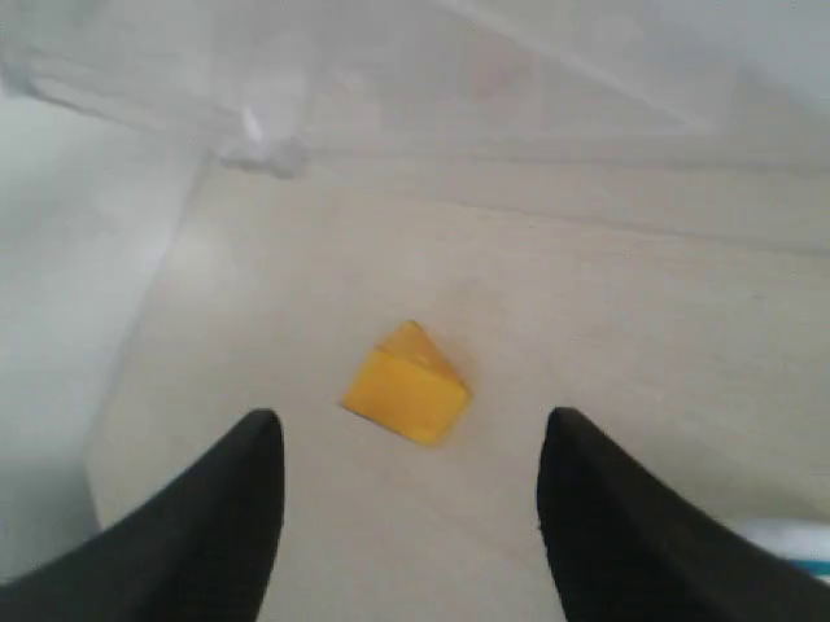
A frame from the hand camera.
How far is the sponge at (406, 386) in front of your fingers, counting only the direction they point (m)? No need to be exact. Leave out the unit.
0.15

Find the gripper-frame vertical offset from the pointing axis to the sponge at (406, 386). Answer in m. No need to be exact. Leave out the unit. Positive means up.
-0.07

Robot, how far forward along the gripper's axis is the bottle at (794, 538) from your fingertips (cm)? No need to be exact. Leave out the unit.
3

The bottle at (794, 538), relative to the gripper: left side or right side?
right

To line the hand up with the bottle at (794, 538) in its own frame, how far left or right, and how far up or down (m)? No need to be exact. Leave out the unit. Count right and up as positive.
[0.10, -0.05]

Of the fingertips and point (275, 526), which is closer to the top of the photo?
the fingertips

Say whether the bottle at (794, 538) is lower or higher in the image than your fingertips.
lower

